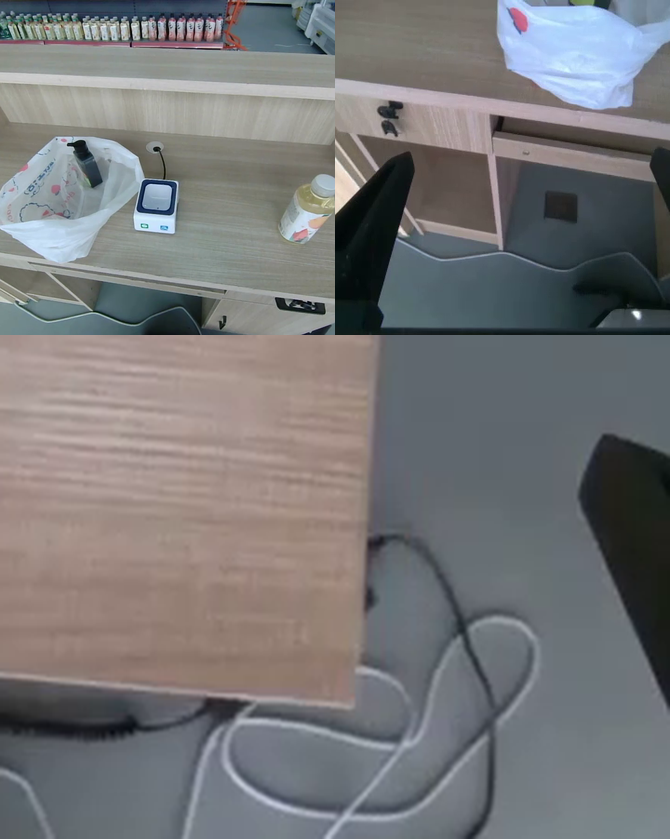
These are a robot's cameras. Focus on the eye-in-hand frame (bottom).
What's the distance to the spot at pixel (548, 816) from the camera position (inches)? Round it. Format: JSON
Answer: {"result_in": 45}
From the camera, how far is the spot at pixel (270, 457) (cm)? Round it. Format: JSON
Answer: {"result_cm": 34}
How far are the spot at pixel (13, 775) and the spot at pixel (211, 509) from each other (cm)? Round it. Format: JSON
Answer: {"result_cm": 76}
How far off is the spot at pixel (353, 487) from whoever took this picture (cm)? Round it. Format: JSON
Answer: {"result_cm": 34}
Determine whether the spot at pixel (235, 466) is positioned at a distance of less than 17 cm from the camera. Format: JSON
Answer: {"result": false}
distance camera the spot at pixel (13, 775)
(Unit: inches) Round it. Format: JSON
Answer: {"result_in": 39}
